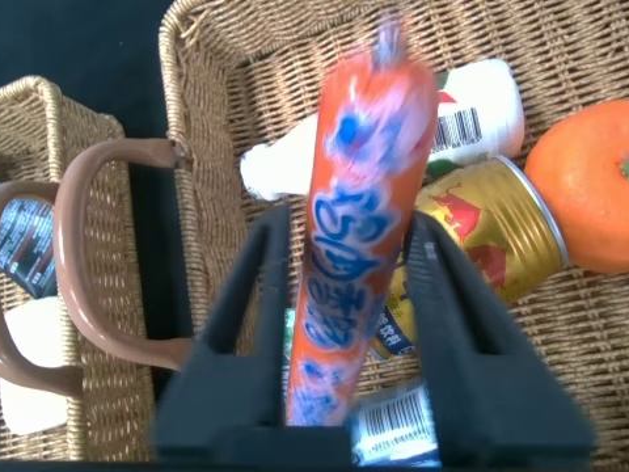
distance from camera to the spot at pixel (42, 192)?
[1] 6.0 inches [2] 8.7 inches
2
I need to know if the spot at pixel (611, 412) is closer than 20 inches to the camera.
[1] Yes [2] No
1
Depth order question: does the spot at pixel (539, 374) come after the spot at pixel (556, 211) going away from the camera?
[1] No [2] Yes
1
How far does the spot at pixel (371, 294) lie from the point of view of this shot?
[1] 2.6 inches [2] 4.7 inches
2
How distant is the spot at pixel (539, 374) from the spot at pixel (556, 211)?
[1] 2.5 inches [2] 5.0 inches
2
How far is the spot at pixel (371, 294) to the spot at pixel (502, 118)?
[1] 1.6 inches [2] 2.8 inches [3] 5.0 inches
3
